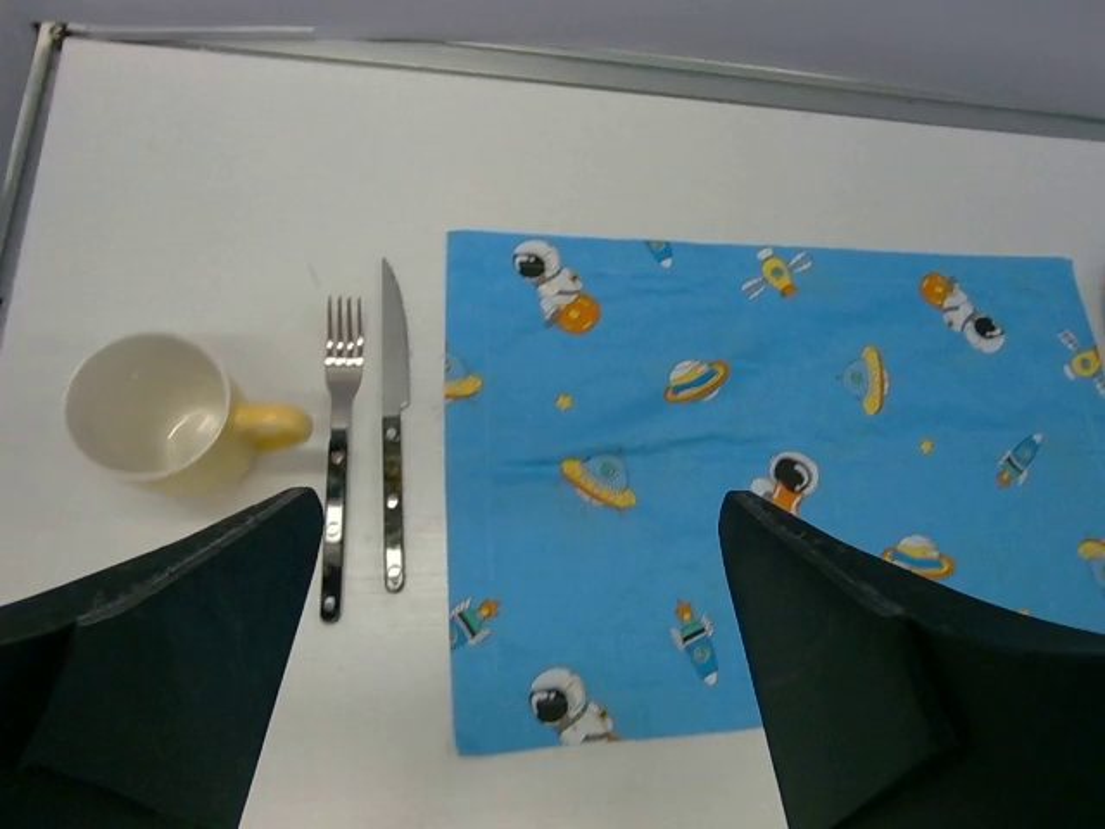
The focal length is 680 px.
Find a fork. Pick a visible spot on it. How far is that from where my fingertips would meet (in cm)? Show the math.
Where the fingertips would meet: at (520, 502), depth ≈ 14.9 cm
Fork: at (342, 361), depth ≈ 45.8 cm
Forward = object depth - fingertip depth = 45.8 - 14.9 = 30.9 cm
Right of the fingertips ≈ -13.2 cm
Down from the fingertips ≈ -6.0 cm
Total distance = √(forward² + right² + down²) = √(30.9² + (-13.2)² + (-6.0)²) = 34.1 cm
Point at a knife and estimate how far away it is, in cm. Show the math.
Location: (392, 327)
Edge pixels: (395, 275), (395, 591)
Span in the image = 591 - 275 = 316 px
Physical span ≈ 21.9 cm
Depth = focal length · physical span / span in the image = 680 · 21.9 / 316 = 47.1 cm
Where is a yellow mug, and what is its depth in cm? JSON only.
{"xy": [159, 415], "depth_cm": 41.3}
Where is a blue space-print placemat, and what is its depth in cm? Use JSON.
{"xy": [907, 398], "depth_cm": 52.1}
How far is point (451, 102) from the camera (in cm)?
52.9
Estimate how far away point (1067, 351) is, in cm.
55.8
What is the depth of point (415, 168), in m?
0.508
